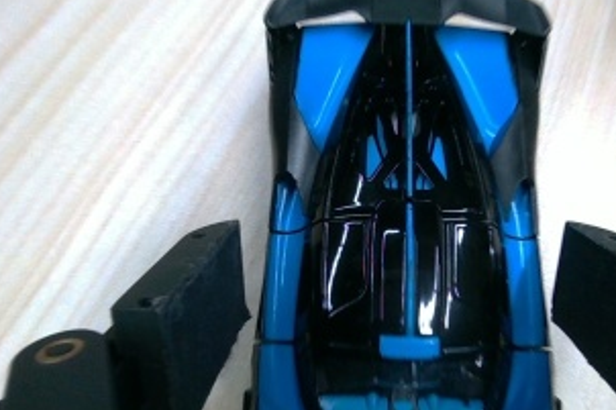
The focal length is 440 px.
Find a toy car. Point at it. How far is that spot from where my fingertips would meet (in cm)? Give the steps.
Where the fingertips would meet: at (398, 247), depth ~ 11.4 cm
Toy car: at (400, 357), depth ~ 7.8 cm
Forward = object depth - fingertip depth = 7.8 - 11.4 = -3.6 cm
Right of the fingertips ~ -0.3 cm
Down from the fingertips ~ 1.7 cm
Total distance = sqrt(forward**2 + right**2 + down**2) = sqrt((-3.6)**2 + (-0.3)**2 + 1.7**2) = 4.0 cm
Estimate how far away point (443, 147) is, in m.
0.087
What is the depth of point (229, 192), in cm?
12.9
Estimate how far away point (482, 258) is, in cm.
8.3
